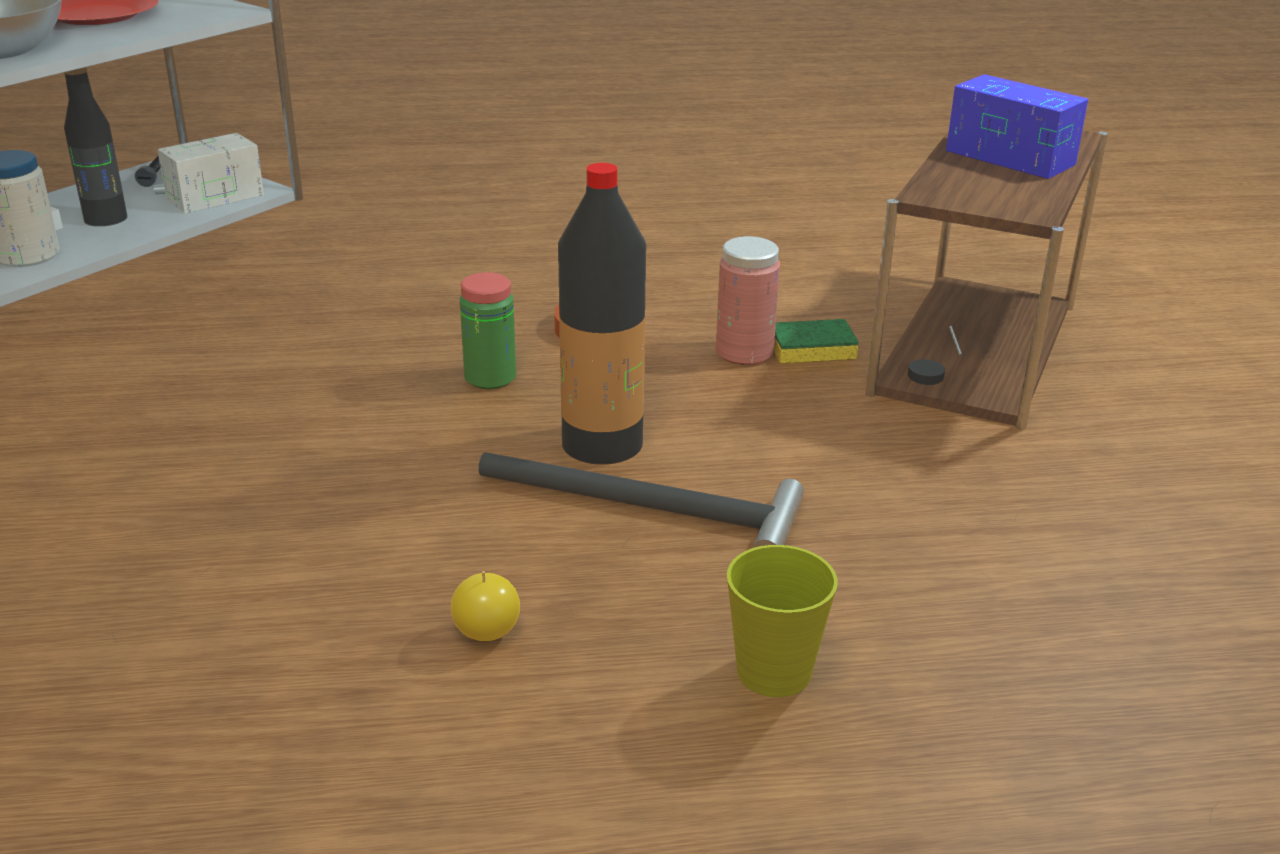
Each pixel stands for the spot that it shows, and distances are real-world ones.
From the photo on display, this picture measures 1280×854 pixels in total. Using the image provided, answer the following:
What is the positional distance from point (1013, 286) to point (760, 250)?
44.9cm

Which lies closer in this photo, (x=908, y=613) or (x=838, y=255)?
(x=908, y=613)

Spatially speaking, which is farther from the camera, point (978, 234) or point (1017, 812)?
point (978, 234)

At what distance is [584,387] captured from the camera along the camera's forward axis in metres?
1.360

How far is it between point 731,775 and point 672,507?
1.143ft

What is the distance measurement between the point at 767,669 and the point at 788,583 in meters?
0.080

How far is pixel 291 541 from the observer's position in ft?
4.196

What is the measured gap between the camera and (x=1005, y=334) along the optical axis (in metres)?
1.649

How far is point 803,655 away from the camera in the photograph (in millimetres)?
1075

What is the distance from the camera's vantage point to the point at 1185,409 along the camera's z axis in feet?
4.990

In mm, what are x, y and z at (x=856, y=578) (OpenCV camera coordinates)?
(202, 141, 1241)

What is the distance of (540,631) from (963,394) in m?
0.614

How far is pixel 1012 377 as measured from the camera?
1554 mm

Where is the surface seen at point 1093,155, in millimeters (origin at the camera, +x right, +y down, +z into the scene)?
(534, -320, 1567)

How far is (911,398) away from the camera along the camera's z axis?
152.2 cm

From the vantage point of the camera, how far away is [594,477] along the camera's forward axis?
1337 mm

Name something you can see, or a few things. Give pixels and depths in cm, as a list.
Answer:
- cup (777, 634): 105.4 cm
- jar (488, 330): 149.4 cm
